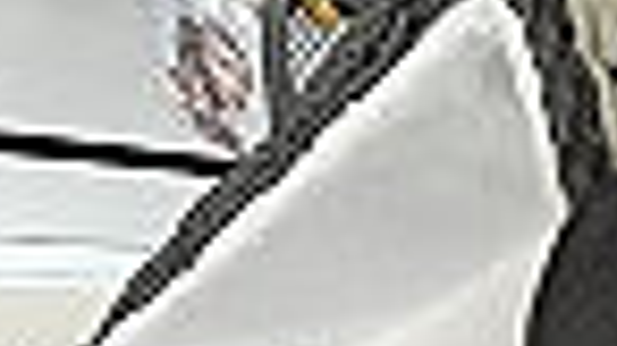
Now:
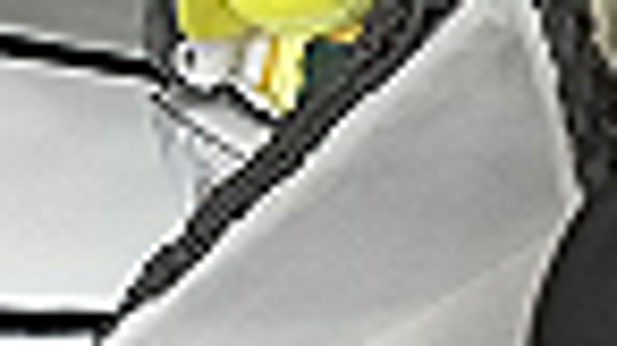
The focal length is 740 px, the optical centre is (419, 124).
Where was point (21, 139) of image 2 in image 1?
[17, 34]
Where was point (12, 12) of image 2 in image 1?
out of view
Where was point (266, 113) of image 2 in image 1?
out of view
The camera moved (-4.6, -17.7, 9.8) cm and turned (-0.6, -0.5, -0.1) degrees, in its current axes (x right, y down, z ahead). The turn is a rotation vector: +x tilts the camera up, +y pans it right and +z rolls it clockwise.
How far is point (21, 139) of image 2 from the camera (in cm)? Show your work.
In image 1: (17, 34)
Lens distortion: small
Without the rotation = (17, 34) rotated by (0.6, 0.5, 0.1) degrees = (25, 26)
Disparity in y = 26 - 139 = -113 px
Pixels from centre = 26 - 124 = -98 px
Depth = (focal length * move down - pixels from centre * move ahead) / disparity = (740 * (-17.7) - (-98) * 9.8) / (-113) = (-13098 - (-960.4)) / (-113) = -12137.6 / (-113) = 107.4 cm
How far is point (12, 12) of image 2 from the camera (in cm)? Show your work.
In image 1: out of view, so can't triangulate
Estimated depth: about 88.3 cm
